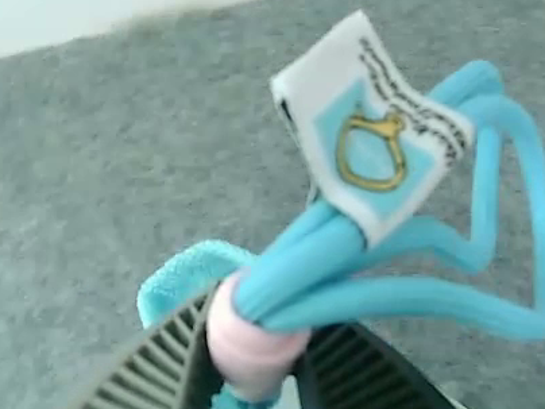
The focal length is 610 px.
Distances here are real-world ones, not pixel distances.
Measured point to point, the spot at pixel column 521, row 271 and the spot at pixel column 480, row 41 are 0.13m apart.
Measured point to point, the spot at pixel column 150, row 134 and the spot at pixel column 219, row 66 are 0.05m apart.
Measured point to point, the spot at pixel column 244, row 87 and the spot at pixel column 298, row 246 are 0.24m apart.
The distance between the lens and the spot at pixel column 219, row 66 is 0.33m.
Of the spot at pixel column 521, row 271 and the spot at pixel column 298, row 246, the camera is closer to the spot at pixel column 298, row 246.
